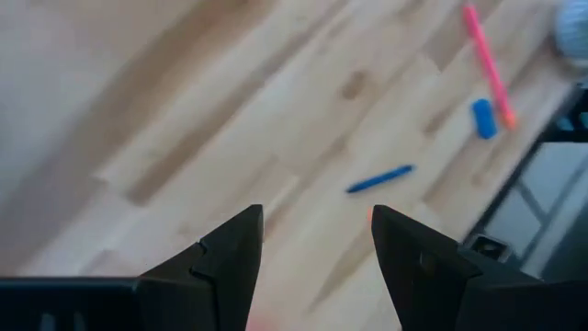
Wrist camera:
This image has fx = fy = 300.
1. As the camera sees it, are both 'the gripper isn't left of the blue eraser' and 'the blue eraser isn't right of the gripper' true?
no
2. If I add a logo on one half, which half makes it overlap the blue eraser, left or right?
right
